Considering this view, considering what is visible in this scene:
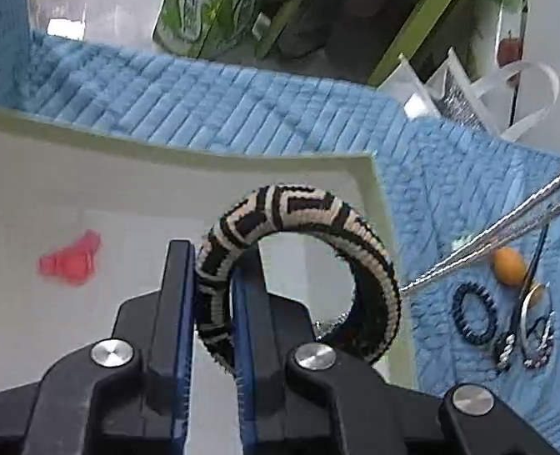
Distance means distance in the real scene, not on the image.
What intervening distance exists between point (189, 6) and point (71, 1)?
10.88 inches

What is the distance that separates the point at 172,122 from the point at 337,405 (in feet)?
1.122

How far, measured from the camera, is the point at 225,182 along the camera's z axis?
0.949ft

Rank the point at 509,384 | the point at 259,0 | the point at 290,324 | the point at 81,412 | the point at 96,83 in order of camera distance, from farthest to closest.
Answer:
the point at 259,0 > the point at 509,384 > the point at 96,83 > the point at 290,324 > the point at 81,412

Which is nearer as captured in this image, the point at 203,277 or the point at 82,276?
the point at 203,277

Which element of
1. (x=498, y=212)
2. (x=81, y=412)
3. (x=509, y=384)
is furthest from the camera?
(x=498, y=212)

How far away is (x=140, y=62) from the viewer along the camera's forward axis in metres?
0.394

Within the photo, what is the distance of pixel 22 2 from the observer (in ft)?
1.006

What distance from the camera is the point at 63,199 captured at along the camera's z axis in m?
0.310

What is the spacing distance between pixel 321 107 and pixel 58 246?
25.3 centimetres

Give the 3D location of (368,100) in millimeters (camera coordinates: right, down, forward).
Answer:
(85, -117, 468)

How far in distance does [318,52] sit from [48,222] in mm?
863

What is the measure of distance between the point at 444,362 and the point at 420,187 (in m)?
0.151

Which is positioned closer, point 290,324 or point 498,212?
point 290,324

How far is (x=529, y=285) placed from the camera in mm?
423

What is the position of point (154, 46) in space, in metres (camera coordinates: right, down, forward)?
(-0.239, -0.346, 0.920)

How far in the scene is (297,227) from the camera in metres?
0.106

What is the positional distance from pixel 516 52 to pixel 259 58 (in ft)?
1.677

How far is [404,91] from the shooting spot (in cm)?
71.6

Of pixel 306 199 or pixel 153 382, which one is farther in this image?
pixel 306 199

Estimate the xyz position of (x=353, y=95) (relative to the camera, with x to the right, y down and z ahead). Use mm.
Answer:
(70, -121, 464)

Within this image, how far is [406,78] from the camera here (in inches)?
28.00

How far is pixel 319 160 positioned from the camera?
0.926 ft
